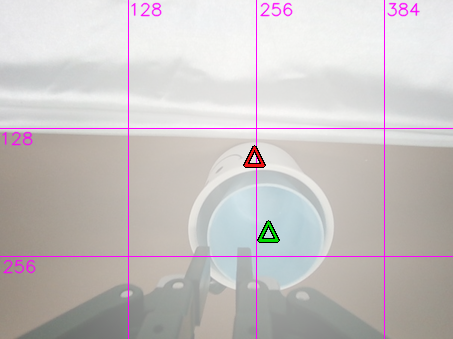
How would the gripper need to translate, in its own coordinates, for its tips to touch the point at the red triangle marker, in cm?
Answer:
right by 1.9 cm, up by 6.3 cm and forward by 4.3 cm
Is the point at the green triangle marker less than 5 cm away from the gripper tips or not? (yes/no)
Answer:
no
